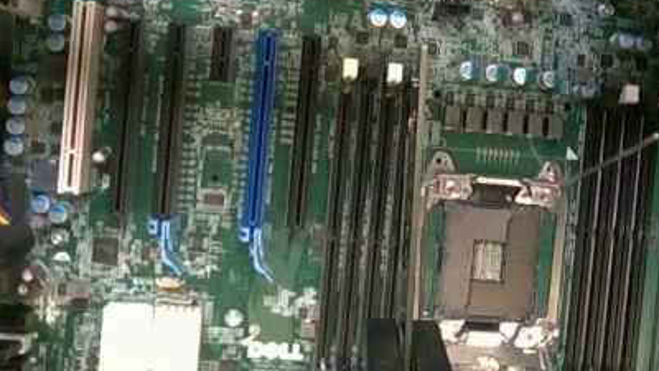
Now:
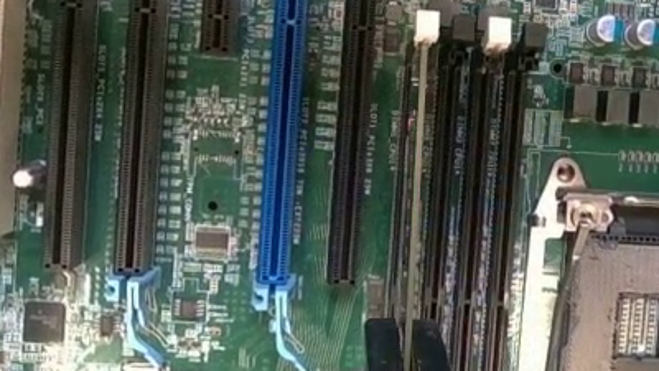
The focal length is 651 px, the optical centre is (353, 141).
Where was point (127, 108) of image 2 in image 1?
[163, 114]
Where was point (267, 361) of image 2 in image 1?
[247, 278]
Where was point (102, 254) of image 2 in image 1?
[145, 207]
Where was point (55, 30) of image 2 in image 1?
[120, 65]
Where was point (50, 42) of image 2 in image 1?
[114, 72]
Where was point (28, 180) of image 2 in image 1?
[101, 158]
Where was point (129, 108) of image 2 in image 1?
[164, 114]
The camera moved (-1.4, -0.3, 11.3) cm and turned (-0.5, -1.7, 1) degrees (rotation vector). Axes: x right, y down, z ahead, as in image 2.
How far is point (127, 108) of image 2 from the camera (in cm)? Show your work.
Same point in image 1: (163, 114)
Lens distortion: small
Corrected for the turn = (163, 114) rotated by (0.5, 1.7, -1) degrees = (183, 112)
Shift in x = 183 − 127 = 56 px
Pixels from centre = 183 − 353 = -170 px
Depth = (focal length × move right − pixels from centre × move ahead) ÷ shift = (651 × (-1.4) − (-170) × 11.3) ÷ 56 = (-911.4 − (-1921)) ÷ 56 = 1009.6 ÷ 56 = 18.0 cm
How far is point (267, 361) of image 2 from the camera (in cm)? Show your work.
Same point in image 1: (247, 278)
Lens distortion: small
Corrected for the turn = (247, 278) rotated by (0.5, 1.7, -1) degrees = (269, 273)
Shift in y = 273 − 361 = -88 px
Pixels from centre = 273 − 141 = 132 px
Depth = (focal length × move down − pixels from centre × move ahead) ÷ shift = (651 × (-0.3) − 132 × 11.3) ÷ (-88) = (-195.3 − 1491.6) ÷ (-88) = -1686.9 ÷ (-88) = 19.2 cm
